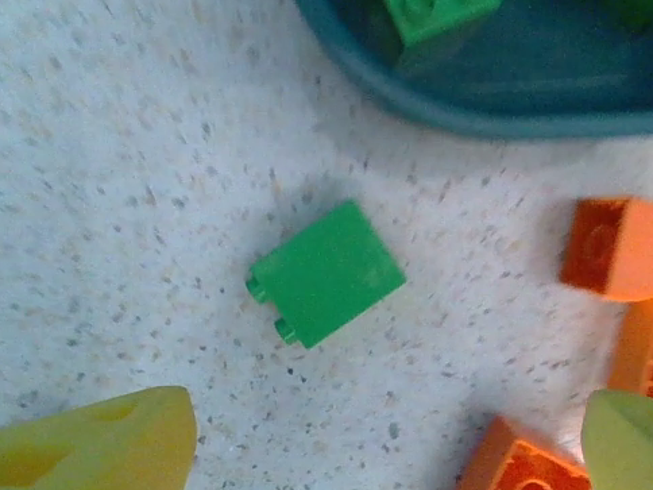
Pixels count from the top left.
One person says the red-orange lego at (633, 250) is left of the green lego at (333, 270) in the camera view; another says right. Which word did the correct person use: left or right? Answer: right
If the image is given a quarter turn clockwise, would the green lego at (333, 270) end up above or below the red-orange lego at (633, 250)? Answer: above
